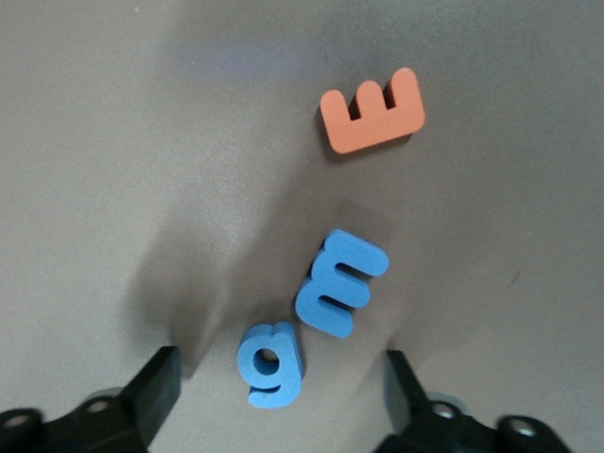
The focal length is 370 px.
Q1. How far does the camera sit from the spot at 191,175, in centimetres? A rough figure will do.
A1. 13 centimeters

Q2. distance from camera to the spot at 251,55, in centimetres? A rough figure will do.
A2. 12 centimeters

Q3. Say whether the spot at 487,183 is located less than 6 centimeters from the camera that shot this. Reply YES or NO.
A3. NO

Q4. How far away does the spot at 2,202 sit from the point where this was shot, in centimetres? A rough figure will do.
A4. 14 centimeters

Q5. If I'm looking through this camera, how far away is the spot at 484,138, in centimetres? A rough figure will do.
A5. 13 centimeters

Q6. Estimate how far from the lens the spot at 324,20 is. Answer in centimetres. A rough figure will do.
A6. 12 centimeters

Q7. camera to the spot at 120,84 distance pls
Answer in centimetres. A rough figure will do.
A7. 13 centimeters

